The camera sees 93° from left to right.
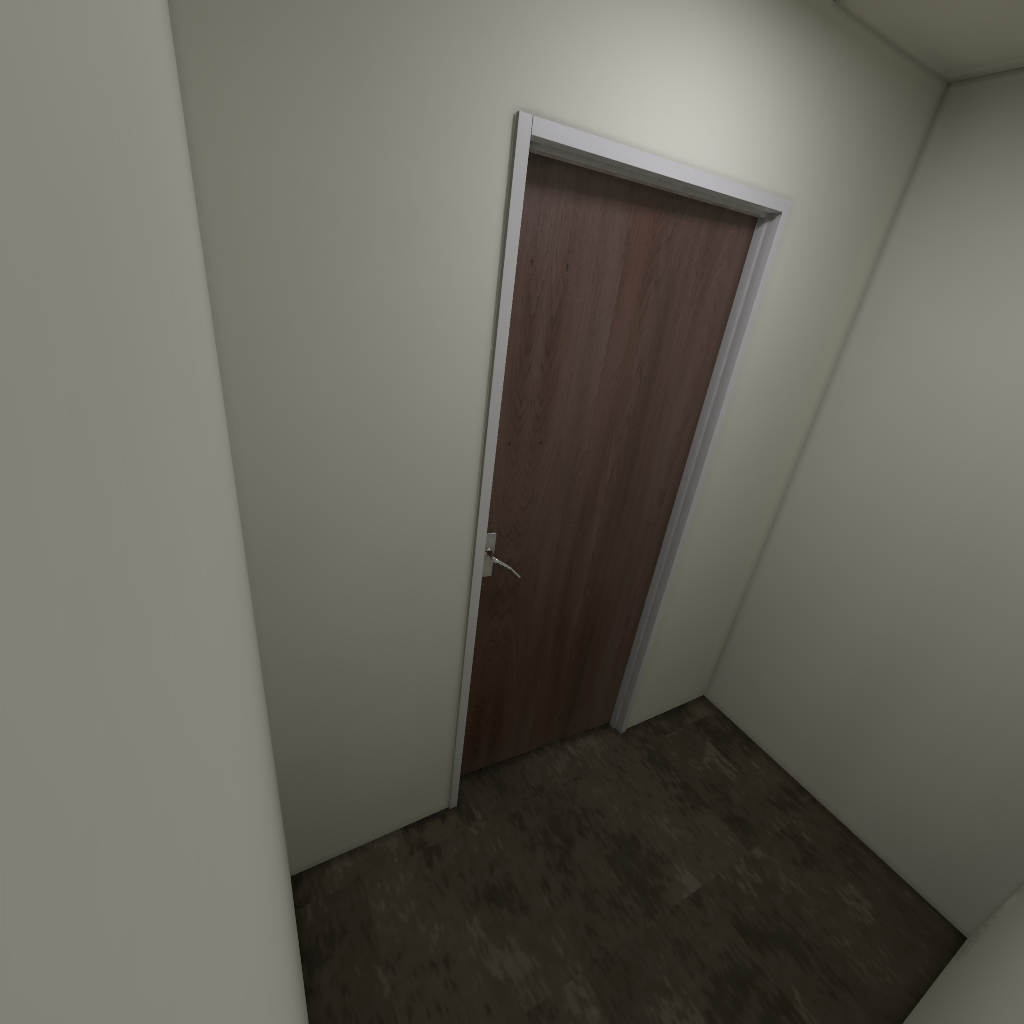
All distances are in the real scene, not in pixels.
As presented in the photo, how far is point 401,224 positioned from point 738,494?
4.766 ft

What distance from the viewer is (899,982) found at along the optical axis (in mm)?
1439

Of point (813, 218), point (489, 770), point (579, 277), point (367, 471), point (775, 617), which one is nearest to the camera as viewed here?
point (367, 471)

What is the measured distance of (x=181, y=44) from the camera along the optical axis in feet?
2.132

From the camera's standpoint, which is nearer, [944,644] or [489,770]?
[944,644]

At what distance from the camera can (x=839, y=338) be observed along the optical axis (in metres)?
1.658

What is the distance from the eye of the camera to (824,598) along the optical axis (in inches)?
72.41

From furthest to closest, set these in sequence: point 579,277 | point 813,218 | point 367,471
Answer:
point 813,218 > point 579,277 > point 367,471

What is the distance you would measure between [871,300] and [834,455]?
1.709 ft

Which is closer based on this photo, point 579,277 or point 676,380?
point 579,277

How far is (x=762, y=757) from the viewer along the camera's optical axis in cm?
211.1

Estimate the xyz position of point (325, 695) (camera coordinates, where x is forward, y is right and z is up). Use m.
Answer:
(1.253, -0.487, -0.479)

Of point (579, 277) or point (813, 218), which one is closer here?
point (579, 277)

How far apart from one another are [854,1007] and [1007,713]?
956mm

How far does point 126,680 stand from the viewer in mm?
53

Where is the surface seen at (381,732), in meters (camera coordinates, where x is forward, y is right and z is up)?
(1.413, -0.384, -0.650)

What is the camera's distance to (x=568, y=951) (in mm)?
1411

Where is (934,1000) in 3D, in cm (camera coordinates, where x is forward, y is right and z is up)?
(119.7, 105.4, -121.9)

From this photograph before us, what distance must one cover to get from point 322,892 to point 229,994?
1821 millimetres

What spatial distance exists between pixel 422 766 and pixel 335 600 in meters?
0.770

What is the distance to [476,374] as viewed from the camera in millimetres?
1066

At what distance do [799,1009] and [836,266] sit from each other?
217.9cm

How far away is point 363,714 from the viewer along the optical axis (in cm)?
134.7
